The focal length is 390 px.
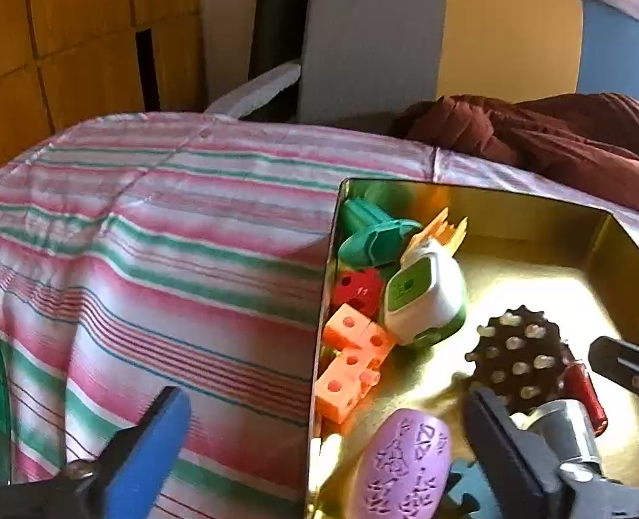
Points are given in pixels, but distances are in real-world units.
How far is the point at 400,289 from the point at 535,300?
136 mm

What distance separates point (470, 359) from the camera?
21.6 centimetres

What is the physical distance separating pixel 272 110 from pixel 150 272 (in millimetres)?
874

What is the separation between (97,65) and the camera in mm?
823

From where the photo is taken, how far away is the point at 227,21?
120.3 cm

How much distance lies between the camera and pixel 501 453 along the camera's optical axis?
3.13 inches

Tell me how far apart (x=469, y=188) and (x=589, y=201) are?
0.26 m

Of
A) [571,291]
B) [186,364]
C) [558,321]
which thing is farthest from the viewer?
[571,291]

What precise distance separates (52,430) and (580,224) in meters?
0.47

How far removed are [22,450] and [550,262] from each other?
0.46m

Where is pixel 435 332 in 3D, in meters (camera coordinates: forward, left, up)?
(0.213, -0.067, -0.042)

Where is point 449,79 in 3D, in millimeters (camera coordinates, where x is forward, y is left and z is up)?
(880, -333, 471)

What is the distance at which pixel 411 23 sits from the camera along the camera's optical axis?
0.85 m

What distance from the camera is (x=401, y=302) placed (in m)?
0.23

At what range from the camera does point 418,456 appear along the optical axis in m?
0.16

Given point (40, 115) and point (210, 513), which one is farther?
point (40, 115)

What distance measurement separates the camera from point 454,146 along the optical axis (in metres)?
0.50

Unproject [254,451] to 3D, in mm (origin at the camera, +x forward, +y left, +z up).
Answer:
(193, 37, -106)

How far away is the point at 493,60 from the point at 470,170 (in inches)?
23.62

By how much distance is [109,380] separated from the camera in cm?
22.5

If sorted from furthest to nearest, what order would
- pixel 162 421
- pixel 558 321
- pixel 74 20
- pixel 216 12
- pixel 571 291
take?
pixel 216 12, pixel 74 20, pixel 571 291, pixel 558 321, pixel 162 421

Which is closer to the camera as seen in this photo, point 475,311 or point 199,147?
point 475,311

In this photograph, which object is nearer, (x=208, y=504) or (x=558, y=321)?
(x=208, y=504)
